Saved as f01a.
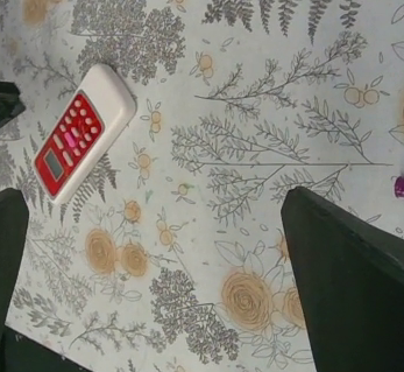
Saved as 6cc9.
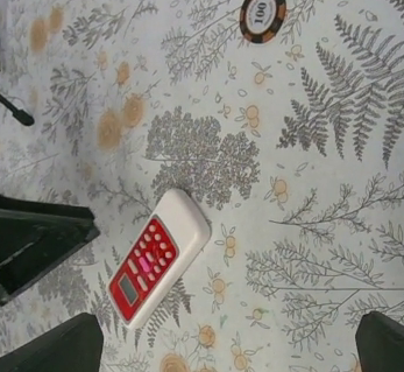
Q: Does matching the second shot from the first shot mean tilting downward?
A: No.
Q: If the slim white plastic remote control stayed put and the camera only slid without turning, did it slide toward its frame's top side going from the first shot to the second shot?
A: Yes.
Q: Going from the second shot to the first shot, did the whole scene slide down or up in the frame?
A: Up.
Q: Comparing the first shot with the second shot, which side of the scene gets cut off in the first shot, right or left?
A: Left.
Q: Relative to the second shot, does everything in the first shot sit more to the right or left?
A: Left.
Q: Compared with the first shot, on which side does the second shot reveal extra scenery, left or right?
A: Left.
